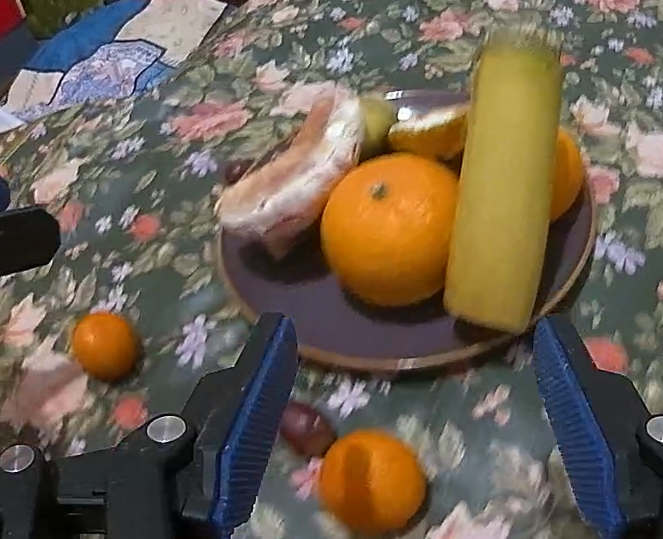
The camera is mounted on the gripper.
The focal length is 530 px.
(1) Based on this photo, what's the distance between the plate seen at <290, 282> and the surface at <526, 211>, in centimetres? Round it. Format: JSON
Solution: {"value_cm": 13}
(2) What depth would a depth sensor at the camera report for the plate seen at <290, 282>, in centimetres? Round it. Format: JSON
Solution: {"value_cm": 26}
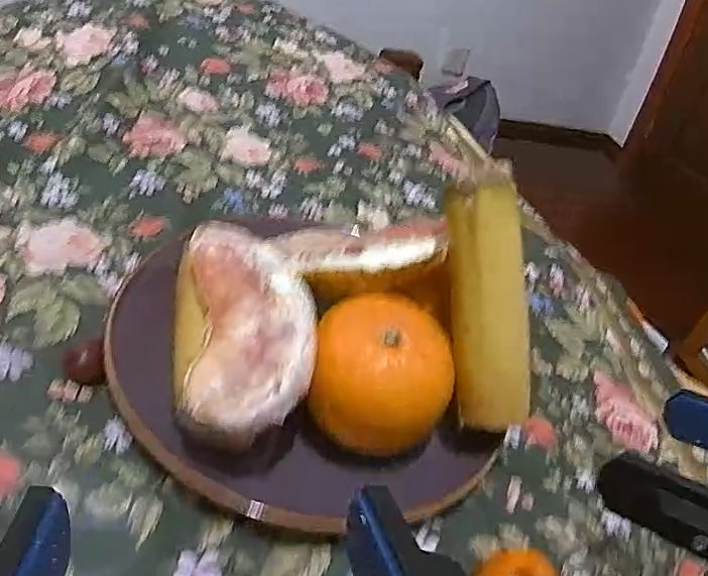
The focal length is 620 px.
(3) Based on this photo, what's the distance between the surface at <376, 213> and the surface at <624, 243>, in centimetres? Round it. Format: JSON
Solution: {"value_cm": 169}
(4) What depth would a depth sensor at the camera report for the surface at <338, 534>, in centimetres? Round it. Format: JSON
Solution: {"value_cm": 22}
